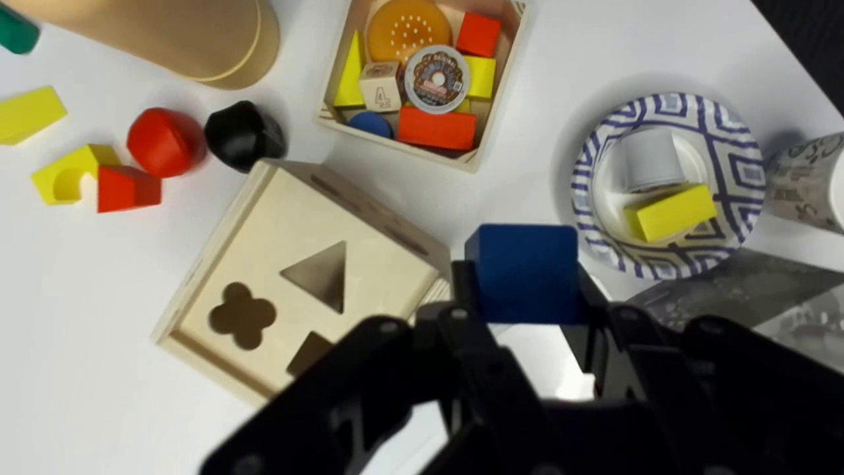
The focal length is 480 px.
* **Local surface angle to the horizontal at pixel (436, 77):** 21 deg
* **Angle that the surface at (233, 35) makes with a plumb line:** 1 deg
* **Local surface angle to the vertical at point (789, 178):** 11 deg
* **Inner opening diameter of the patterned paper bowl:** 13.7 cm
